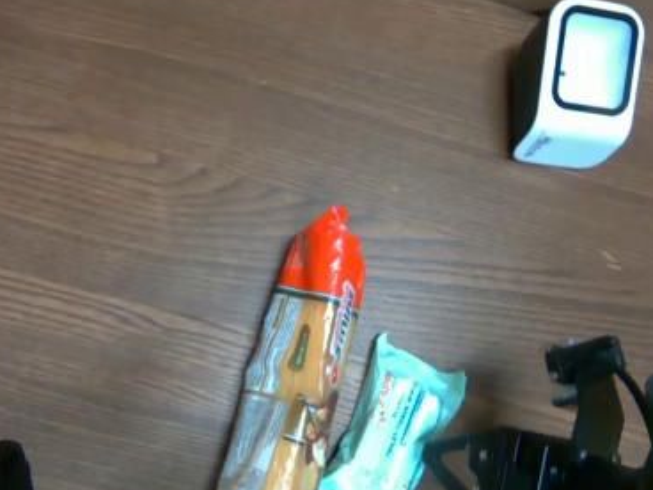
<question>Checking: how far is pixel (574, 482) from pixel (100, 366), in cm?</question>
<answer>roughly 32.8 centimeters</answer>
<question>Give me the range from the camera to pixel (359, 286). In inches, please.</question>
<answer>roughly 17.2 inches</answer>
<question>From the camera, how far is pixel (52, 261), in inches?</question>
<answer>roughly 17.2 inches</answer>
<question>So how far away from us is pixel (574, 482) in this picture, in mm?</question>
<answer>roughly 320 millimeters</answer>
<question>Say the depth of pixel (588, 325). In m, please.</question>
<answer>roughly 0.506 meters</answer>
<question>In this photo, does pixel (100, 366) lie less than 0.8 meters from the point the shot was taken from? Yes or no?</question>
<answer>yes</answer>
